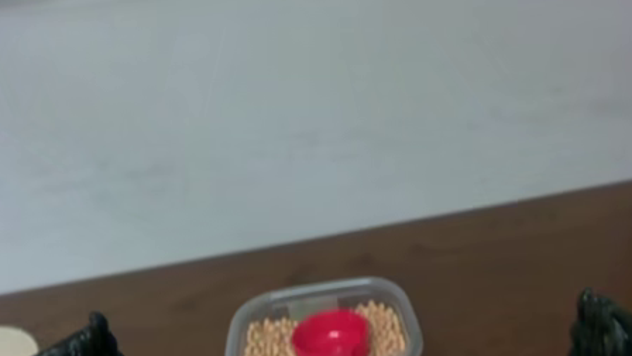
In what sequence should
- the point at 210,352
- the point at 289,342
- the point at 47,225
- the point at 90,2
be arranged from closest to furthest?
the point at 289,342
the point at 210,352
the point at 90,2
the point at 47,225

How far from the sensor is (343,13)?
562mm

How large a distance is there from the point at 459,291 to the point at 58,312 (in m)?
0.50

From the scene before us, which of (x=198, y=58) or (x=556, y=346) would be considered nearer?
(x=556, y=346)

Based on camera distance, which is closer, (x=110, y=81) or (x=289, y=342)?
(x=289, y=342)

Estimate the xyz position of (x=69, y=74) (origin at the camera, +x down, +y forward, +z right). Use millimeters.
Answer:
(-122, 553, -291)

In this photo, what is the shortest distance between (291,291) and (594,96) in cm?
51.8

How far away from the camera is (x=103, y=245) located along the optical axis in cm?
63.3

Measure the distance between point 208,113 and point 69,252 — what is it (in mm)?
275

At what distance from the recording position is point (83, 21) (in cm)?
53.5

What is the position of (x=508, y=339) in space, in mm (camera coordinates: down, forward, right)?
(157, 432, 187)

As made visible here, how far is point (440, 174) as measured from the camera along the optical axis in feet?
2.14

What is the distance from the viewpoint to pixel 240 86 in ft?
1.90

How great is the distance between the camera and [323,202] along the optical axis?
25.49 inches

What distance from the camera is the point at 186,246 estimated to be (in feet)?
2.13

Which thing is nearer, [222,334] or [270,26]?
[222,334]

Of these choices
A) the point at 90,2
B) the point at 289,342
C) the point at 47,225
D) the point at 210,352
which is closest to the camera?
the point at 289,342

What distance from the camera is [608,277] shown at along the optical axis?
0.49 metres

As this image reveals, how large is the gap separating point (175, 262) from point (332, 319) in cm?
32.9

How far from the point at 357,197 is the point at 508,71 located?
0.875ft

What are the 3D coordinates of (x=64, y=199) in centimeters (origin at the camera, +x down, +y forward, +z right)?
(2.9, 60.6, -32.7)

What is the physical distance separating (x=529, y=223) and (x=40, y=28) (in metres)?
0.66

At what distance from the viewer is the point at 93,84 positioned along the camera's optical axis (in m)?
0.56
